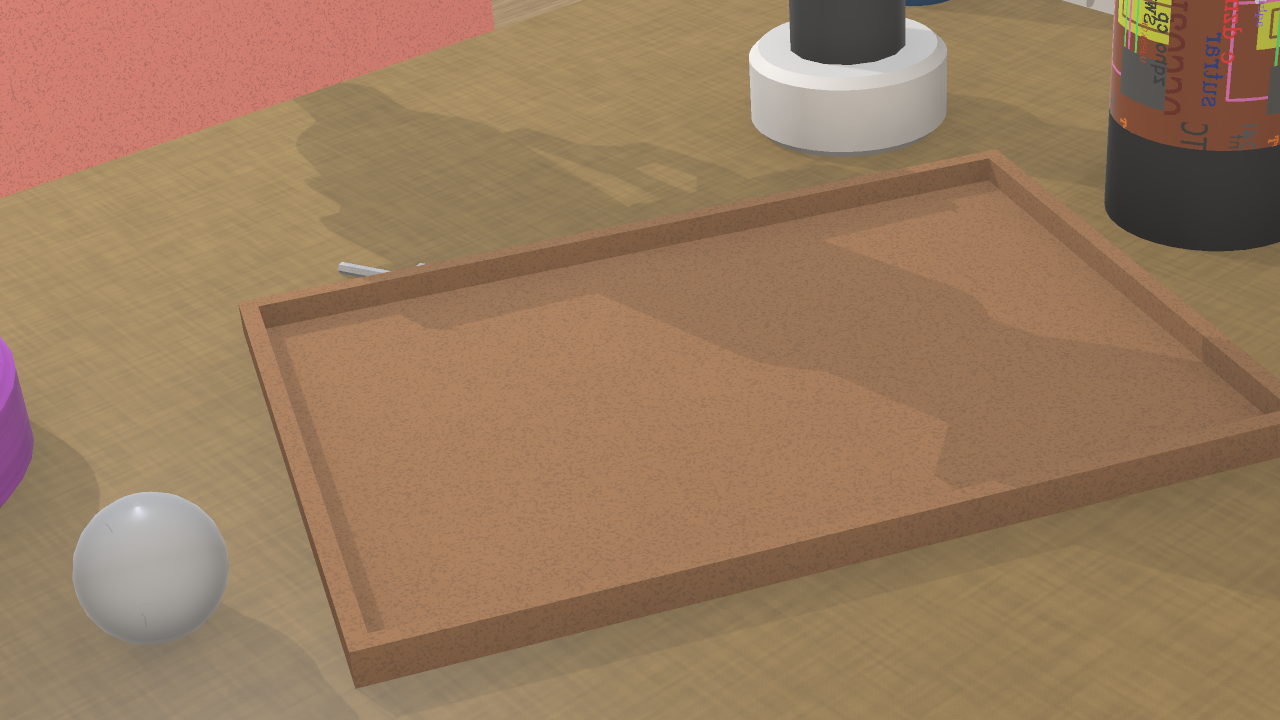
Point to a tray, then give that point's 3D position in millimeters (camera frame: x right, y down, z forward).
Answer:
(728, 405), at (29, 15, 655)

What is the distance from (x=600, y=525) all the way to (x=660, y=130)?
0.987ft

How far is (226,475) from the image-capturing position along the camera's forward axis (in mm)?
644

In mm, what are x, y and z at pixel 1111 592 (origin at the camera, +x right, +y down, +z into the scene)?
(132, 65, 560)

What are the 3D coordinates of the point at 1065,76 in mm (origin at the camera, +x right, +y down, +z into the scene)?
(187, -125, 882)

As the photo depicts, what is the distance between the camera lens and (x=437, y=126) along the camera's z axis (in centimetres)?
88.1

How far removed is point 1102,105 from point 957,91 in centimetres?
6.3

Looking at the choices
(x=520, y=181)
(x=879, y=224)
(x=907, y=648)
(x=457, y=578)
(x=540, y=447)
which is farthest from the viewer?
(x=520, y=181)

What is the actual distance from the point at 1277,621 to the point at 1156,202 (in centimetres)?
22.9

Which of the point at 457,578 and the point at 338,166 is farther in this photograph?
the point at 338,166

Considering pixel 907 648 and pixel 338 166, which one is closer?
pixel 907 648

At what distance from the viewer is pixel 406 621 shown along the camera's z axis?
0.565 meters

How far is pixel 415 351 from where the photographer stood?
700 mm

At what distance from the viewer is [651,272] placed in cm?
74.0

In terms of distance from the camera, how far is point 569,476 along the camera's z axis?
0.624 meters

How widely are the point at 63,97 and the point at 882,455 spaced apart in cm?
74.3

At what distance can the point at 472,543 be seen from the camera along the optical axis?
0.596 m

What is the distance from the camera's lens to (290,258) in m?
0.778
